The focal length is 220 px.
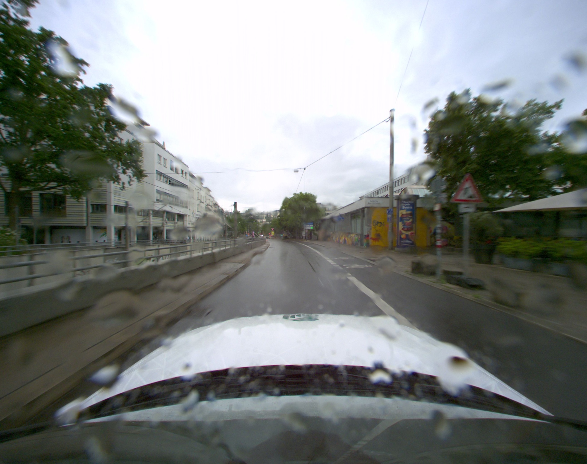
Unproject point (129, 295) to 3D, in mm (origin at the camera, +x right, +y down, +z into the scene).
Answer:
(-3919, 1489, 5111)

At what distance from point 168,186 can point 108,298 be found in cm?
4440

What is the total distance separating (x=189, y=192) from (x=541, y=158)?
59.5m

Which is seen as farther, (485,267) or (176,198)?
(176,198)

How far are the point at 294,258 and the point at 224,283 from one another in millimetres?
7160

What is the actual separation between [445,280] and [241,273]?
6.87 metres

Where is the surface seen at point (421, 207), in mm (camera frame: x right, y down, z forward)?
(11281, -2104, 19958)

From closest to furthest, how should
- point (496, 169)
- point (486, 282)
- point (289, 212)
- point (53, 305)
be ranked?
point (53, 305) → point (486, 282) → point (496, 169) → point (289, 212)

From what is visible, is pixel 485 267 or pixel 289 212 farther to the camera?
pixel 289 212

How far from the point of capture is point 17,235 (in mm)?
16761

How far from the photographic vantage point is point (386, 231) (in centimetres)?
2015

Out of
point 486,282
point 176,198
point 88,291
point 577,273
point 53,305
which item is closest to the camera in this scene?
point 53,305

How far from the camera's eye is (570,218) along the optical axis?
20.2 meters

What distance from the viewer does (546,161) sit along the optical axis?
1388 cm

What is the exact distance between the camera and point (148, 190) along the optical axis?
37099 millimetres

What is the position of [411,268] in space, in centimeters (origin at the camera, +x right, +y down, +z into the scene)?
(411, 135, 795)

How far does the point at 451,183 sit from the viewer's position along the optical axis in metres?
15.7

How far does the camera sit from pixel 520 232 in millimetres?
20338

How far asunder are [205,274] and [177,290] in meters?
2.06

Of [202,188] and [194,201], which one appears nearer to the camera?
[194,201]

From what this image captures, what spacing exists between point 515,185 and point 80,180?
120ft

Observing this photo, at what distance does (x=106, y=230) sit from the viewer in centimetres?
3223

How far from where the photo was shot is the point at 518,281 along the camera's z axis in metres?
6.33
